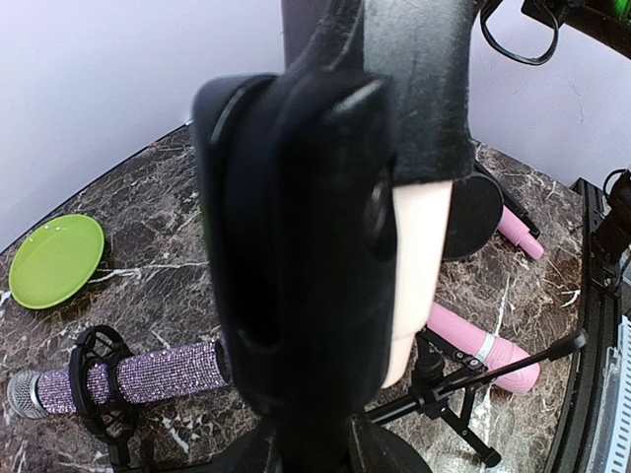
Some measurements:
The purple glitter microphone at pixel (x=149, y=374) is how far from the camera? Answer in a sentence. The distance from the camera to the purple glitter microphone at pixel (x=149, y=374) is 8.3 inches.
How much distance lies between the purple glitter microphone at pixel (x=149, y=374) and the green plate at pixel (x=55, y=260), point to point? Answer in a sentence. Measured point to point, the purple glitter microphone at pixel (x=149, y=374) and the green plate at pixel (x=55, y=260) are 10.4 inches apart.
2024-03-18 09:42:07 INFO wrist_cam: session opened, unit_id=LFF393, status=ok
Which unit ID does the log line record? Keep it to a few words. Unit ID LFF393
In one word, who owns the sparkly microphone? Unknown
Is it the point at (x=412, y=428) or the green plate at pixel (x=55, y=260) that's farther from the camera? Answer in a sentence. Comparing how far the point at (x=412, y=428) and the green plate at pixel (x=55, y=260) are from the camera, the farther is the green plate at pixel (x=55, y=260).
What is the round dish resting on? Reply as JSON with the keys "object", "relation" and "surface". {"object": "round dish", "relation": "on", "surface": "tabletop"}
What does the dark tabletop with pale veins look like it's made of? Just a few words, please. Marble or marble-look stone
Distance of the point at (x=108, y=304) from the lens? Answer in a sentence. Seen from the camera, the point at (x=108, y=304) lies at a depth of 13.0 inches.
